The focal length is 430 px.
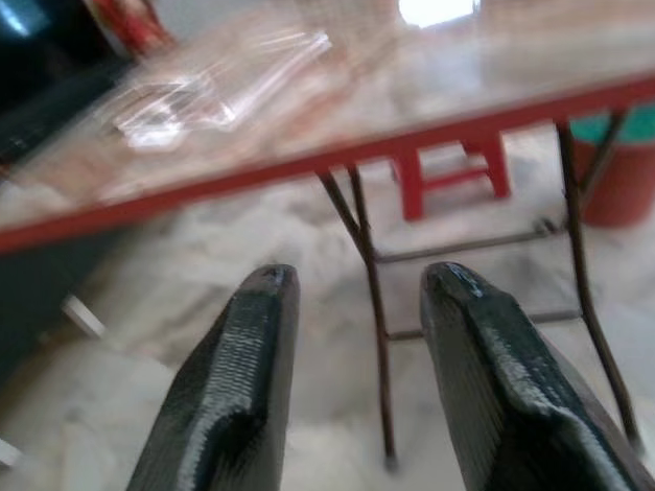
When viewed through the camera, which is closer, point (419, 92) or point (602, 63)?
point (602, 63)

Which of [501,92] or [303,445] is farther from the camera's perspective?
[303,445]

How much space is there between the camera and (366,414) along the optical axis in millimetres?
899

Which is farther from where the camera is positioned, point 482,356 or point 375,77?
point 375,77

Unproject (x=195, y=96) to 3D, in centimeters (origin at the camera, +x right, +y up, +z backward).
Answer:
(-12.5, 14.1, -39.8)

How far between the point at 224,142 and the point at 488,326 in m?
0.26

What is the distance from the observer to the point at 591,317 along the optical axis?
74.4 centimetres

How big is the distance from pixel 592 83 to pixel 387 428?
730 mm

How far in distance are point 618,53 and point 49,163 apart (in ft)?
1.47

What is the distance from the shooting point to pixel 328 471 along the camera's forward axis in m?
0.83

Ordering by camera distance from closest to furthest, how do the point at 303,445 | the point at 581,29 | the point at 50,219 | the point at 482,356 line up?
the point at 482,356, the point at 581,29, the point at 50,219, the point at 303,445

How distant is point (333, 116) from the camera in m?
0.27

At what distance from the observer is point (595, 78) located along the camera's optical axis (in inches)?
8.53

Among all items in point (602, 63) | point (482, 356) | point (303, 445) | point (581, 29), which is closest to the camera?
point (482, 356)

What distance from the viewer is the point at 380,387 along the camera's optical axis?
818 millimetres

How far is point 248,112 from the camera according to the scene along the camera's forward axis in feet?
1.07

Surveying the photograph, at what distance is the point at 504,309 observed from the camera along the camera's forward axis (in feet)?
0.23

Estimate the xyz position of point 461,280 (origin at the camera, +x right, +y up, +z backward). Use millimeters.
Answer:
(27, -7, -84)

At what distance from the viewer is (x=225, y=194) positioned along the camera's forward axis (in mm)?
281

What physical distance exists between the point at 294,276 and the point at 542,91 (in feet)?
0.66

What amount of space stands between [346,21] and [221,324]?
46.4cm

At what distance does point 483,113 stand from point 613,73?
66 millimetres

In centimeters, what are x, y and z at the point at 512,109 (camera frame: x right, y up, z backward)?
(10.1, 7.5, -22.8)
